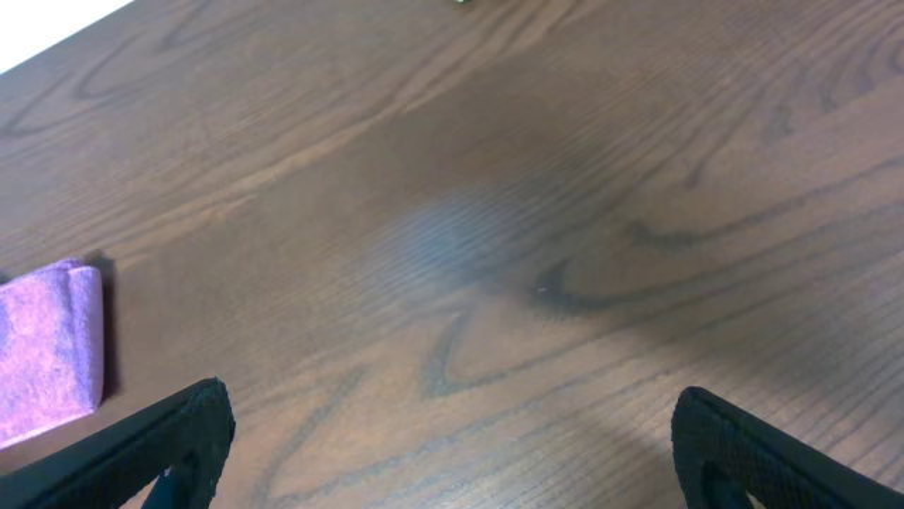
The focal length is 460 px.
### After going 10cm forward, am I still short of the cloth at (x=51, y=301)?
yep

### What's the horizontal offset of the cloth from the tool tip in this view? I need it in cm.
left: 30.8

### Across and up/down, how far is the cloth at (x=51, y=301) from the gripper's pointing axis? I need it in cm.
left: 30.8, down: 10.9

